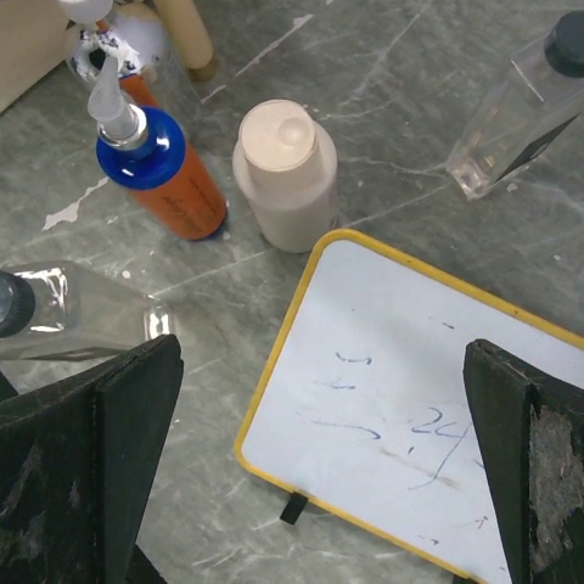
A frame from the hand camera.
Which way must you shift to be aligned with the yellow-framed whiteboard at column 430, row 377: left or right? right
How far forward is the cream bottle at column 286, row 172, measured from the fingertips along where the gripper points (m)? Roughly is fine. 0.15 meters
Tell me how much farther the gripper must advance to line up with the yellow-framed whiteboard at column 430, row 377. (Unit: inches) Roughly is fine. 3 inches
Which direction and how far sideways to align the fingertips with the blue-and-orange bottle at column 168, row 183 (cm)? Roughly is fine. 11 centimeters to the left
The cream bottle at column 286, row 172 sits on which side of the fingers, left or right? left
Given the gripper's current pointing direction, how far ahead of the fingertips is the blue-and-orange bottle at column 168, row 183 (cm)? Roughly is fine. 17 centimeters
